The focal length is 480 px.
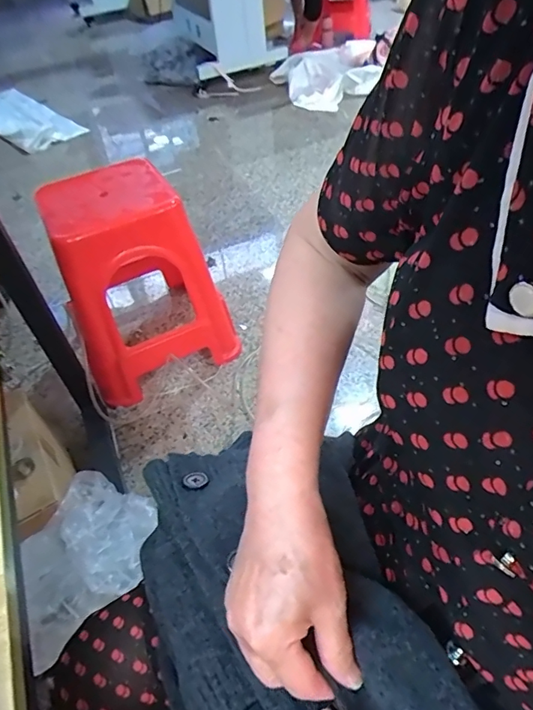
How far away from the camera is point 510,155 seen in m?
0.163

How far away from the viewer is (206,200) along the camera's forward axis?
204.6cm

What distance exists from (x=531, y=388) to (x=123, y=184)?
114.2 centimetres

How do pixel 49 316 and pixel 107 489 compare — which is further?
pixel 49 316

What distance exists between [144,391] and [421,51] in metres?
1.253

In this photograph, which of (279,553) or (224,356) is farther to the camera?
(224,356)

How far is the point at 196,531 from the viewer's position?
0.363 m

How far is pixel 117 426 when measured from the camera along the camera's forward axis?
4.239ft

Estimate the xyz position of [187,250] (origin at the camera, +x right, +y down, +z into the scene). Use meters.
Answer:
(-0.203, -0.267, 1.223)

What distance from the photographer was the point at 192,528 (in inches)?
14.45

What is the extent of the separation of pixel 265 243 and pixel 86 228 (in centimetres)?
89.5

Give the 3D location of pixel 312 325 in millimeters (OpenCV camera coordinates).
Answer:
(30, -20, 315)

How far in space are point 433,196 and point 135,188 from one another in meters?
1.062

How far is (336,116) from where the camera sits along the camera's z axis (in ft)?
8.346

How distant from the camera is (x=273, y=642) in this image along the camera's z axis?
0.248 metres

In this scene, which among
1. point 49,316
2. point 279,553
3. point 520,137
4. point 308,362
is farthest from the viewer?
point 49,316

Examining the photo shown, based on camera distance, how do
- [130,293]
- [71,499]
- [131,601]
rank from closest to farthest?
[131,601] → [71,499] → [130,293]

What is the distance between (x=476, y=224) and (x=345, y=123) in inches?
104.27

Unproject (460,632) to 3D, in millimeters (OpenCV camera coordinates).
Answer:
(106, 153, 262)

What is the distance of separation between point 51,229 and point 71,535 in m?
0.665

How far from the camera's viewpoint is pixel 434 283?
20.0 centimetres

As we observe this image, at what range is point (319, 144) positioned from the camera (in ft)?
7.887

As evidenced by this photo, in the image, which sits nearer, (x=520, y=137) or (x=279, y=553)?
(x=520, y=137)
